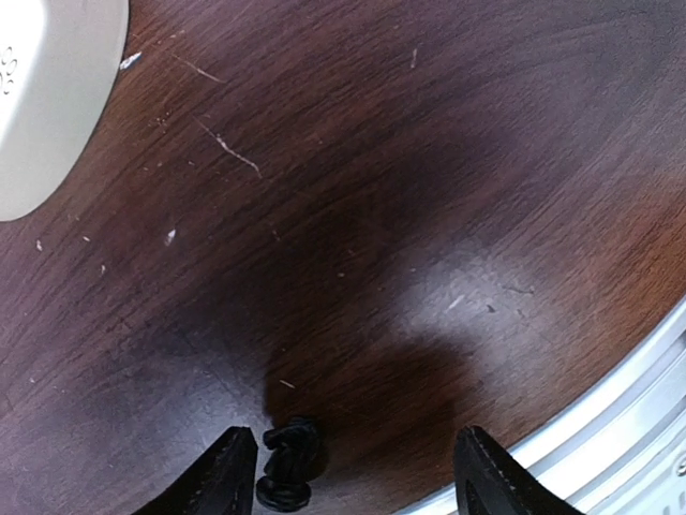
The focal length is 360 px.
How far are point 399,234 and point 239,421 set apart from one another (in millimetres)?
77

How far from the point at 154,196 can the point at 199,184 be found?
0.016m

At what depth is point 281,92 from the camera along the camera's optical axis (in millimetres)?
97

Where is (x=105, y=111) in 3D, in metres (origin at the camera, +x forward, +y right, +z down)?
(0.099, -0.083, -0.049)

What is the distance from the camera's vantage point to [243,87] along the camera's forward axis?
0.097 meters

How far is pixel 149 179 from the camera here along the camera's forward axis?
10.0 centimetres

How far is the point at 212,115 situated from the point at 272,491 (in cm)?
11.4

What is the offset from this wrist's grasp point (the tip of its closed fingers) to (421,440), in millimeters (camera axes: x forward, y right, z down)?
(11, 22, 4)

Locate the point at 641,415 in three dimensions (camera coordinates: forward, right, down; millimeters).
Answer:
(99, 113, 62)

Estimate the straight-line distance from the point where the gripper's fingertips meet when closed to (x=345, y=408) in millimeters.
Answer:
14

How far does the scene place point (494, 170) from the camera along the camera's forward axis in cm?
9.6

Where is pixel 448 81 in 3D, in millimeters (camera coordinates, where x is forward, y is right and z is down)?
(94, 29, -50)

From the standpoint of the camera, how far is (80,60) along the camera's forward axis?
0.096m

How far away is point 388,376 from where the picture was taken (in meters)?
0.102

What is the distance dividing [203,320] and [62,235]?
0.065m

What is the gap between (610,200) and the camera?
9.5 cm

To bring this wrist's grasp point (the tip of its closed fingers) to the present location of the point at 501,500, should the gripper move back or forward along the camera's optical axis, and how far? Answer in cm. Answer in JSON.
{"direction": "back", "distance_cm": 2.9}

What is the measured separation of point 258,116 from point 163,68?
4.0 cm

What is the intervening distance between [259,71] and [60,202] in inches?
3.38

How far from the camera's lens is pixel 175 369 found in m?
0.105

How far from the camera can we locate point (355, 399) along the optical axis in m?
0.103

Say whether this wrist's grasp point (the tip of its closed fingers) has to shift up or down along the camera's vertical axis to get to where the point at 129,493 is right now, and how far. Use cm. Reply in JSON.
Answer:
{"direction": "down", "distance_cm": 4.6}
